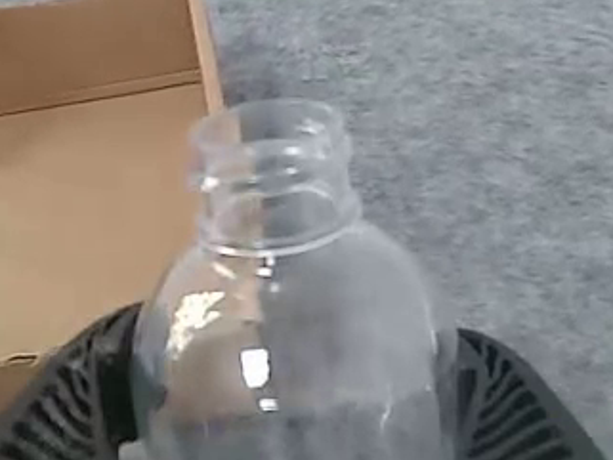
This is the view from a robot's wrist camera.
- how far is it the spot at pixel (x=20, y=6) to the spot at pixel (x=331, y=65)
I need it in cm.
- I'd say 12.6 cm.
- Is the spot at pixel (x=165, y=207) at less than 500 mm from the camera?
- yes
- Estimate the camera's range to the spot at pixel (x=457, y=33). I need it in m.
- I'd estimate 0.373 m.
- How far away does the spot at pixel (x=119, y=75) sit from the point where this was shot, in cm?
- Roughly 34.7 cm from the viewpoint.
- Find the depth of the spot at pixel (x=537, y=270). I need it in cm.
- Depth: 28.6 cm.
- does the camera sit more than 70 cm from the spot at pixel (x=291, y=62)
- no
